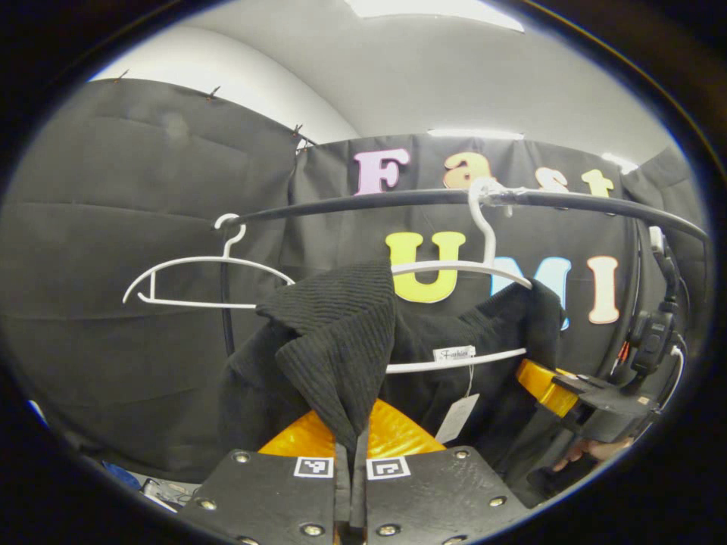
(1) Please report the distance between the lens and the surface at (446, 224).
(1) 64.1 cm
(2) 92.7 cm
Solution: (2)
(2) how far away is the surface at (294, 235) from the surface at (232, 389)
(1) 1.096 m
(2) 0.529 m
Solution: (1)
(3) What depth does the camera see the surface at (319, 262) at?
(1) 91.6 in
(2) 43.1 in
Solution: (2)
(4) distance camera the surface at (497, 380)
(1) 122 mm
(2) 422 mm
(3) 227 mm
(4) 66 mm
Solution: (3)
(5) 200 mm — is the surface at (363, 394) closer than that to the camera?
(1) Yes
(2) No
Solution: (1)
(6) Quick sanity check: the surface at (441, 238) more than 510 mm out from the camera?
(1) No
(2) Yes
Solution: (2)
